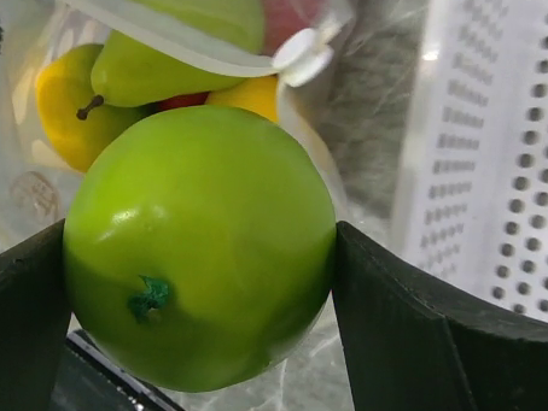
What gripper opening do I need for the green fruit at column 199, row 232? About 6.8 centimetres
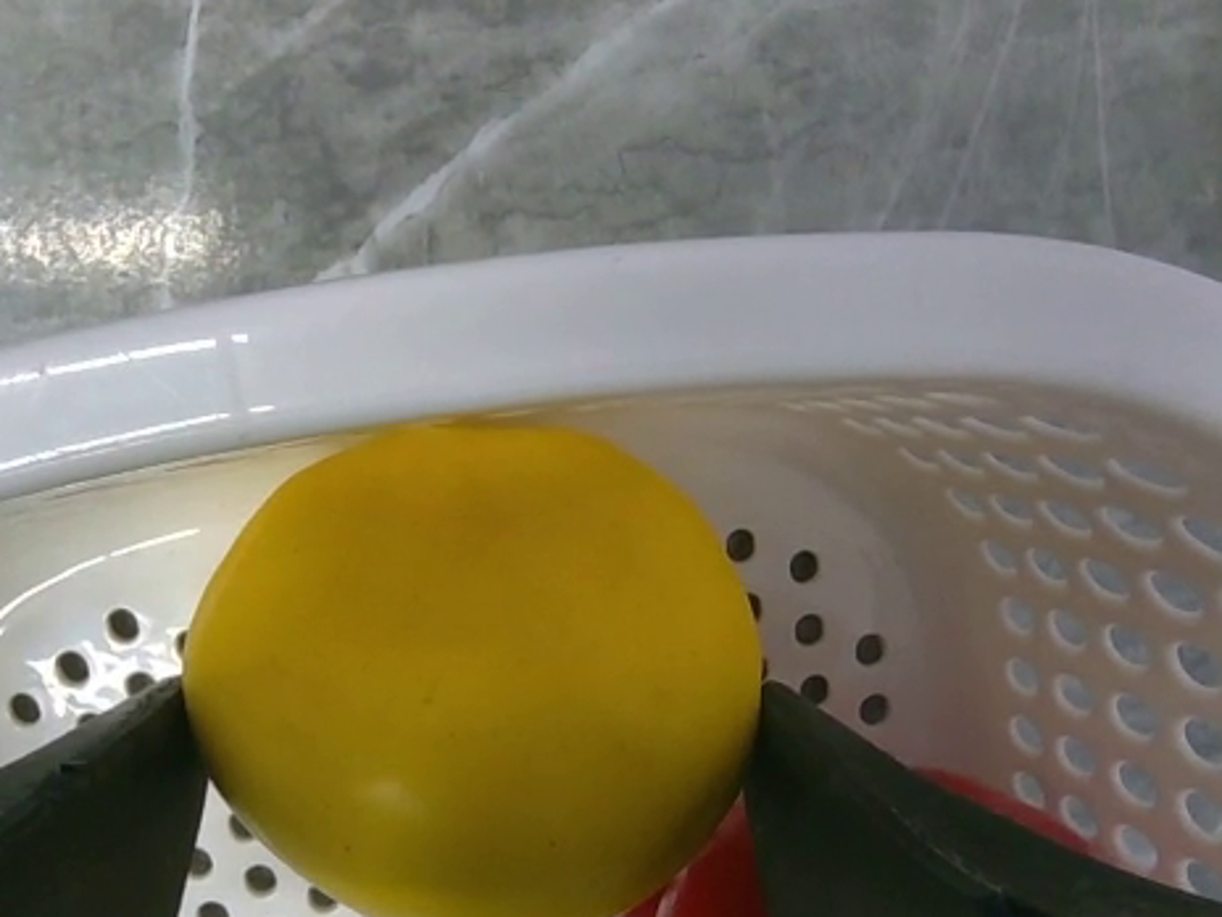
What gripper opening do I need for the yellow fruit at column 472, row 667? About 7.0 centimetres
